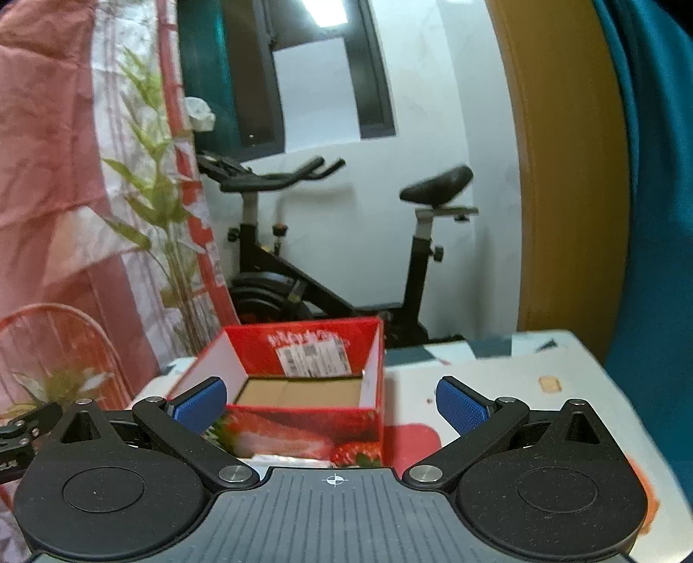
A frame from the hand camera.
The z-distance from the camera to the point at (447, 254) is 1249mm.
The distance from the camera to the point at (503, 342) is 621mm.
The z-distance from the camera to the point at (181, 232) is 808mm.
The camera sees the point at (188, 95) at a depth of 1284mm.
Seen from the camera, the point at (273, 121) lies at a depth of 1273mm.
